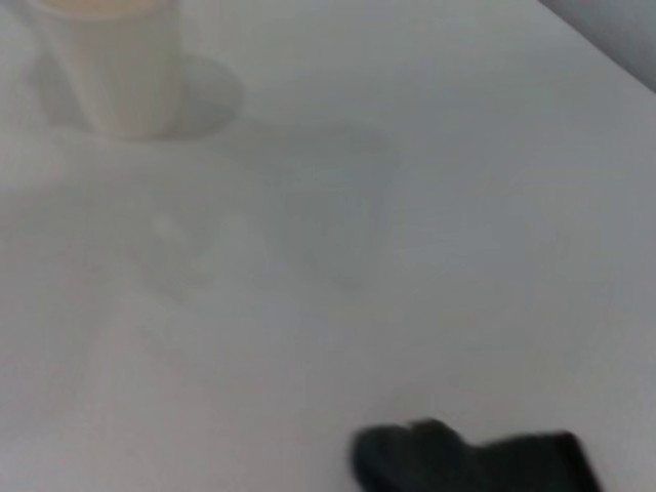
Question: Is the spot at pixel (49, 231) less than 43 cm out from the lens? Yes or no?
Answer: yes

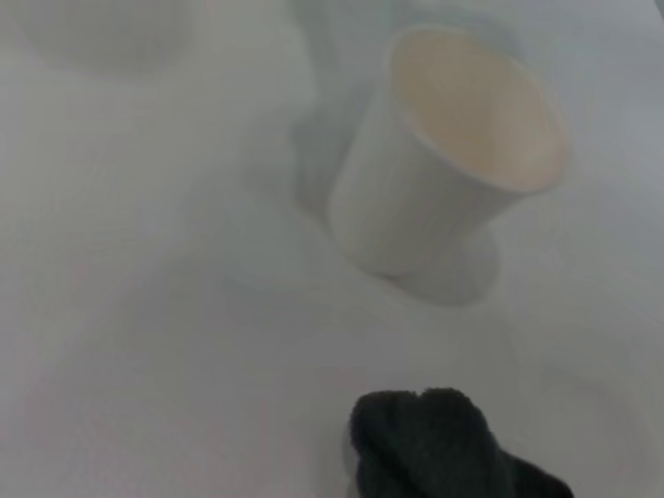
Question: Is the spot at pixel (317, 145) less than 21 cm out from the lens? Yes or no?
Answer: no

